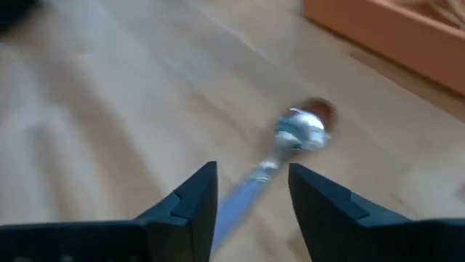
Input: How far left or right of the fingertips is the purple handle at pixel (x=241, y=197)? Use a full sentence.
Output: Measured left/right from the fingertips, the purple handle at pixel (x=241, y=197) sits 8 millimeters to the left.
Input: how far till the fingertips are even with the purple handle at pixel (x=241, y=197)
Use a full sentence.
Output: The along-axis distance from the fingertips to the purple handle at pixel (x=241, y=197) works out to 36 millimeters.
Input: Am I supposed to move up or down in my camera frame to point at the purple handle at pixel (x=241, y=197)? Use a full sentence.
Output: From the wrist cam's viewpoint, getting the tool on the purple handle at pixel (x=241, y=197) means going down.
